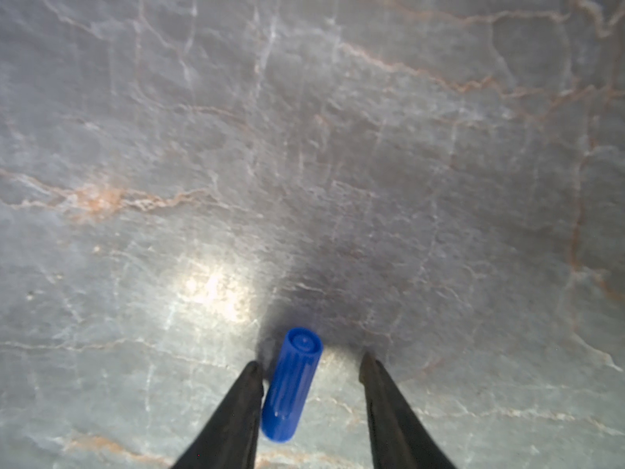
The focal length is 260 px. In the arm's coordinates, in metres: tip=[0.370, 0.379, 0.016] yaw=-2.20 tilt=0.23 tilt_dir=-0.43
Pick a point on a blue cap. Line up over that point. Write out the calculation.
Blue cap: at (290, 386)
Where the gripper would land: (310, 376)
Gap right in the image ≈ -0.006 m
Gap up in the image ≈ 0.003 m
Image right, in the arm's axes = (cos(yaw), sin(yaw)) = (cos(-2.20), sin(-2.20)) = (-0.589, -0.808)
Image up, in the arm's axes = (-sin(yaw), cos(yaw)) = (0.808, -0.589)
Move = gap right · image right + gap up · image up = -0.006 · (-0.589, -0.808) + 0.003 · (0.808, -0.589) = (0.006, 0.003) m
New position = tip + move = (0.370, 0.379) + (0.006, 0.003) = (0.376, 0.382) m
Length of the move = √(0.006² + 0.003²) = 0.007 m
Lined up to begin with (within 0.02 m)? 0.007 < 0.02, so yes
